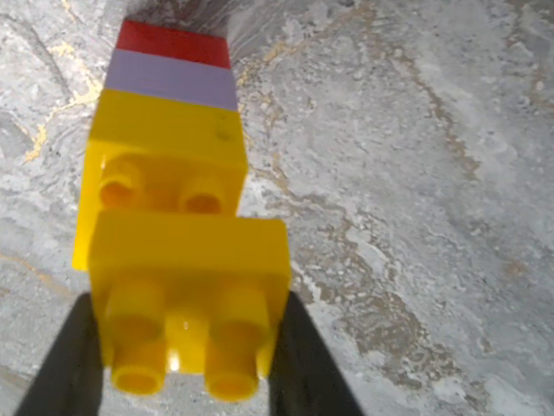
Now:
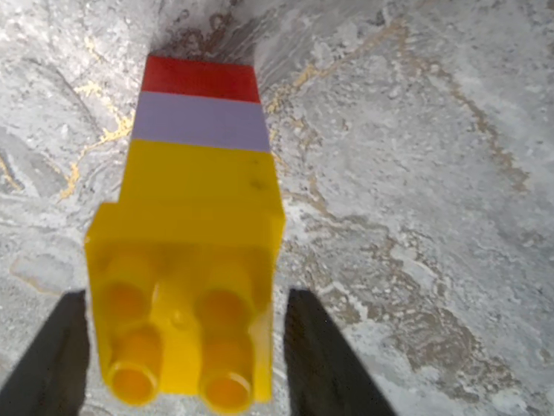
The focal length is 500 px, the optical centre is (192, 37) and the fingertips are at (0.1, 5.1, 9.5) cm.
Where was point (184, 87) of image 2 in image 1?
[160, 51]
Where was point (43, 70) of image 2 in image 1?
[17, 26]
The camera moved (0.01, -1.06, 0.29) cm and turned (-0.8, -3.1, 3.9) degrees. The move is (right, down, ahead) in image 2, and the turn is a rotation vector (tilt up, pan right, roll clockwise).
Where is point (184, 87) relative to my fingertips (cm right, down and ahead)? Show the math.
Match in image 1: (160, 51)
Lens distortion: small
Without the rotation = (160, 51) rotated by (0.8, 3.1, -3.9) degrees = (188, 45)
Disparity in y = 45 − 87 = -42 px
Pixels from centre = 45 − 37 = 8 px
Depth = (focal length × move down − pixels from centre × move ahead) ÷ disparity = (500 × (-1.06) − 8 × 0.29) ÷ (-42) = (-530 − 2.32) ÷ (-42) = -532.32 ÷ (-42) = 12.7 cm
Right of the camera = (x − centre x) × depth ÷ focal length = (184 − 192) × 12.7 ÷ 500 = -0.2 cm
Down from the camera = (y − centre y) × depth ÷ focal length = (87 − 37) × 12.7 ÷ 500 = 1.3 cm
Offset = (right, down, depth) − fingertips = (-0.2, 1.3, 12.7) − (0.1, 5.1, 9.5) = (-0.3, -3.8, 3.2) cm
Would closing now pinch that exact spot? no
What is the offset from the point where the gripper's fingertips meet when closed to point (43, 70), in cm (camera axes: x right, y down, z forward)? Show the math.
Match in image 1: (17, 26)
Lens distortion: small, but non-square pixels can throw off triangulation
Depth by eye ≈ 14.7 cm
Right of the camera = (x − centre x) × depth ÷ focal length = (43 − 192) × 14.7 ÷ 500 = -4.4 cm
Down from the camera = (y − centre y) × depth ÷ focal length = (70 − 37) × 14.7 ÷ 500 = 1.0 cm
Offset = (right, down, depth) − fingertips = (-4.4, 1.0, 14.7) − (0.1, 5.1, 9.5) = (-4.5, -4.1, 5.2) cm
Would closing now pinch that exact spot? no
